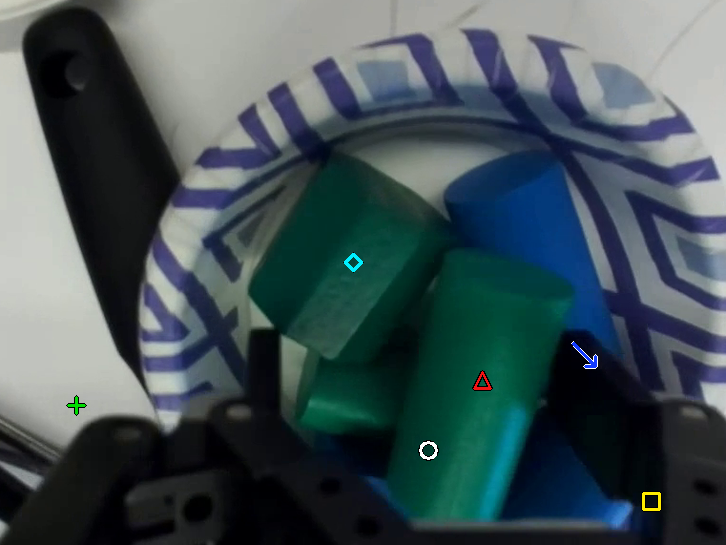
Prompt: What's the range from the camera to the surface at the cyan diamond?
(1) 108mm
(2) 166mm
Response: 2

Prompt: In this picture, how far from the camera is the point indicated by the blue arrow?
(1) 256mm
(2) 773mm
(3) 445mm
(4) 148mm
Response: 4

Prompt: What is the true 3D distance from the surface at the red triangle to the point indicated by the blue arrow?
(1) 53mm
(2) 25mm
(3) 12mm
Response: 2

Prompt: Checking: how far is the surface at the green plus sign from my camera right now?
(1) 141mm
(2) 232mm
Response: 2

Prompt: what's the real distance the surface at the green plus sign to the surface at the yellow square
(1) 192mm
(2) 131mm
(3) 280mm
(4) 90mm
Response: 1

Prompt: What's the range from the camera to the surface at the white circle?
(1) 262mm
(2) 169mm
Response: 2

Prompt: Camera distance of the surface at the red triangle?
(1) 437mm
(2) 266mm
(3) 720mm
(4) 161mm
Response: 4

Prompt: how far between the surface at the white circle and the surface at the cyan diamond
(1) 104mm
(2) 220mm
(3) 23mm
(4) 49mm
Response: 4

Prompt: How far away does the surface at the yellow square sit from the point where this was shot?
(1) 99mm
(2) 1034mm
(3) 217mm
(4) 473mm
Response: 1

